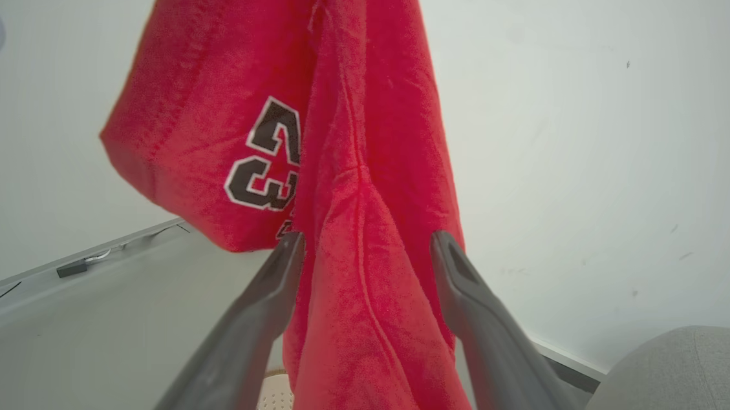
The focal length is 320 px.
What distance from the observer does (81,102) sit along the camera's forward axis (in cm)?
56.7

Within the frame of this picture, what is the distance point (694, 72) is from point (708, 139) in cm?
9.1

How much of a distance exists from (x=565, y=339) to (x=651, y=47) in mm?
509

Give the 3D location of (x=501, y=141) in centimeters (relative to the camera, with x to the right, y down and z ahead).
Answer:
(24.1, -11.3, 55.4)

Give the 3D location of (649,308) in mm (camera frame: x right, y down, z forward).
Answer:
(478, 171, 475)

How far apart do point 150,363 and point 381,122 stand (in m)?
0.746

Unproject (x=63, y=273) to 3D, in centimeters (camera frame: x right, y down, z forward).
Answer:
(-66.5, 14.9, 67.7)

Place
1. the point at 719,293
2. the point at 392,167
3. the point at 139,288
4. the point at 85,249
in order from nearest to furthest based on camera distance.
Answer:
1. the point at 392,167
2. the point at 719,293
3. the point at 85,249
4. the point at 139,288

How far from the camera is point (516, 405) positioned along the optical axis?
0.054 m

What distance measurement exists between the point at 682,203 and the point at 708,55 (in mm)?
198

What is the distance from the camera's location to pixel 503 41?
514 mm

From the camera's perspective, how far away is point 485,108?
556 mm

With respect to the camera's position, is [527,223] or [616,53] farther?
[527,223]

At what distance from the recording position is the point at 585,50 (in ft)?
1.482

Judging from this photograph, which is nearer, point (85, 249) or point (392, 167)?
point (392, 167)

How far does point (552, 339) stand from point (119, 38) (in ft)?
3.230

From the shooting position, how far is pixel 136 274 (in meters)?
0.850

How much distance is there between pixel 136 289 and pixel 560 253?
0.984 meters

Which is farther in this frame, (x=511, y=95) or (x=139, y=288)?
(x=139, y=288)

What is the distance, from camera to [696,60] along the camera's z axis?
380 mm

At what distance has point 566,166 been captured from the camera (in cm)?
50.4

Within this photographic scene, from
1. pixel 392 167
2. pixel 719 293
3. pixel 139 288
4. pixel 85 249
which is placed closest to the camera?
pixel 392 167

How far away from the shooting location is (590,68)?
1.489ft
